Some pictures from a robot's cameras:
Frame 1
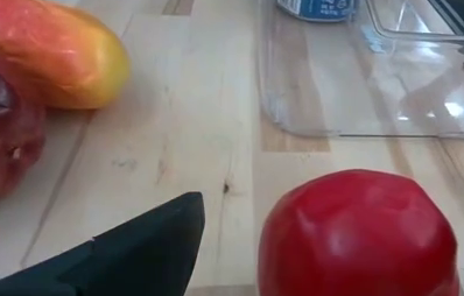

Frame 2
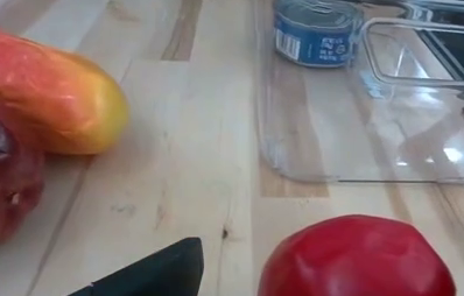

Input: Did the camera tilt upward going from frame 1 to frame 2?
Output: Yes.
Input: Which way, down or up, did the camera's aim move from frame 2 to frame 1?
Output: Down.
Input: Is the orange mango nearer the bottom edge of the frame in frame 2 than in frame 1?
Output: Yes.
